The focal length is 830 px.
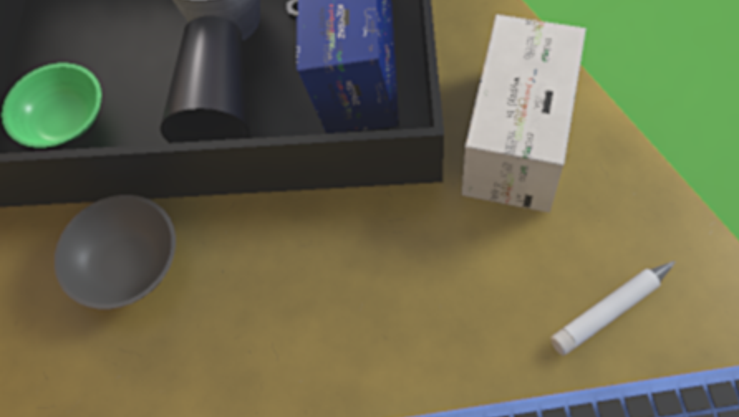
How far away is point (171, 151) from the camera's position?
625mm

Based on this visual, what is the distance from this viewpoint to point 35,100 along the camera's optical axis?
0.73m

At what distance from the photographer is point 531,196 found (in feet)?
2.13

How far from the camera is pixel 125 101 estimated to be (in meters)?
0.74

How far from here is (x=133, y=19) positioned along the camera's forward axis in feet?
2.56

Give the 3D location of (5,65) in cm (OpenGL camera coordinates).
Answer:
(-33.8, 13.3, -75.4)

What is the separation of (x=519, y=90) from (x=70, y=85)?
15.66 inches

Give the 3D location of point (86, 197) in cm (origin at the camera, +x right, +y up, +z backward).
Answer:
(-23.6, 0.9, -68.7)

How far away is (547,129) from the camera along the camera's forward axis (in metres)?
0.61

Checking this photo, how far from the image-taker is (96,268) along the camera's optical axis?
26.08 inches

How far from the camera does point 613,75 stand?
1.66 m
